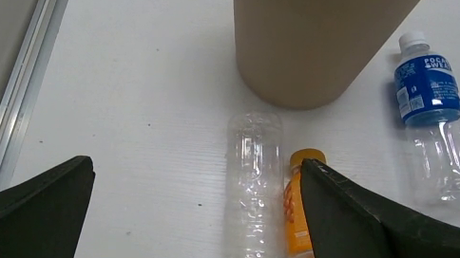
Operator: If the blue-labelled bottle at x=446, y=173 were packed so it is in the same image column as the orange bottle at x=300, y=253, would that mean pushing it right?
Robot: No.
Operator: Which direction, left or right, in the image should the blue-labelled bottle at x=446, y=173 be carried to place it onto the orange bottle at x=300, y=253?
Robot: Left.
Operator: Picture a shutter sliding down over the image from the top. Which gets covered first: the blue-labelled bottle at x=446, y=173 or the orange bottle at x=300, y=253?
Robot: The blue-labelled bottle.
